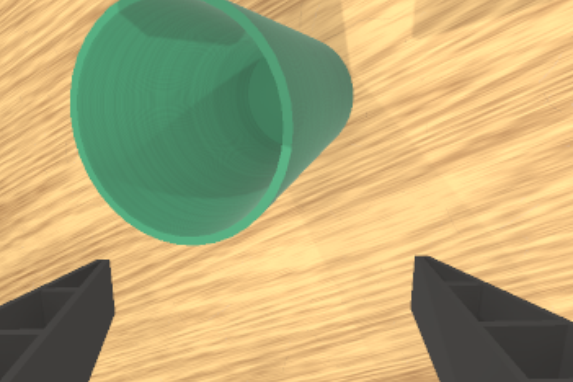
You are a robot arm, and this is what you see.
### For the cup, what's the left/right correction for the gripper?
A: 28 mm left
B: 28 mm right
A

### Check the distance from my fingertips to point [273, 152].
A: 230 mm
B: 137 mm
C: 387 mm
B

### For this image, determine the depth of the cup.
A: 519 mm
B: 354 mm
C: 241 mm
C

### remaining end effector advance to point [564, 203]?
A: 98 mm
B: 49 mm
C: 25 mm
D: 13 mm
A

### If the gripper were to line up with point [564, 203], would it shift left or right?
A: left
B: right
B

